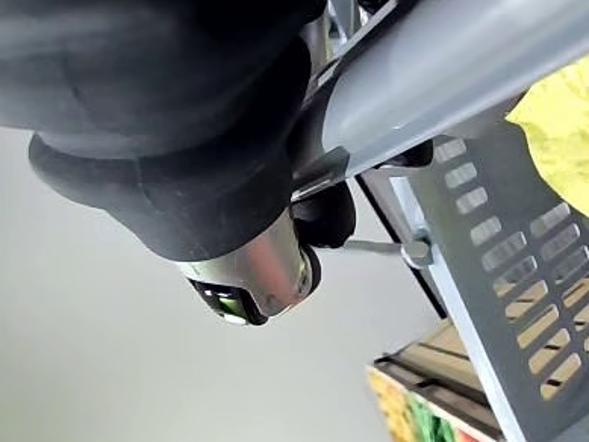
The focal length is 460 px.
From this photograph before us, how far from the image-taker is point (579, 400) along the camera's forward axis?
0.902 feet

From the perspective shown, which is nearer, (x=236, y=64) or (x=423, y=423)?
(x=236, y=64)

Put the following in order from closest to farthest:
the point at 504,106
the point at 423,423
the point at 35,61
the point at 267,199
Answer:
1. the point at 35,61
2. the point at 267,199
3. the point at 504,106
4. the point at 423,423

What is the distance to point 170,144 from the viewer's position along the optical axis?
0.062 metres

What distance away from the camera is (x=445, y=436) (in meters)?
0.908

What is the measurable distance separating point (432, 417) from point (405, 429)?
262mm

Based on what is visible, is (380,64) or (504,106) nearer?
(380,64)

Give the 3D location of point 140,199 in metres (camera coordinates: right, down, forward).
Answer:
(-0.023, -0.003, 0.069)

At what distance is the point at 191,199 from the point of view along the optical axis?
0.069 meters

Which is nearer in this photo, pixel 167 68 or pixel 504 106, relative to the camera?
pixel 167 68

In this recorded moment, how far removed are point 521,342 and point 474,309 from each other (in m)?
0.038

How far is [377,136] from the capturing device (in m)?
0.077

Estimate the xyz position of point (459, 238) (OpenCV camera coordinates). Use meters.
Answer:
(0.101, 0.010, 0.278)

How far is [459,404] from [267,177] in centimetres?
95.2

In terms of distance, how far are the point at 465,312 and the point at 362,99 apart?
0.775 ft

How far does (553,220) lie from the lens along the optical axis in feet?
0.979

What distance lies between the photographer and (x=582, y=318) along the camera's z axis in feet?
0.983

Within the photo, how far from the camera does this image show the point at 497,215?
0.946ft

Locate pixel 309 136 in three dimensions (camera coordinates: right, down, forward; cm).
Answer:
(0.3, -1.6, 8.5)

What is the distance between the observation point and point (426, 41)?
61 millimetres

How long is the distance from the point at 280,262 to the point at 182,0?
5.8cm

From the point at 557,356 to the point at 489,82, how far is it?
0.929 feet

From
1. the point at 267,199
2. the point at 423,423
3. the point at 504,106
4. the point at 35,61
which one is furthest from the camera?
the point at 423,423
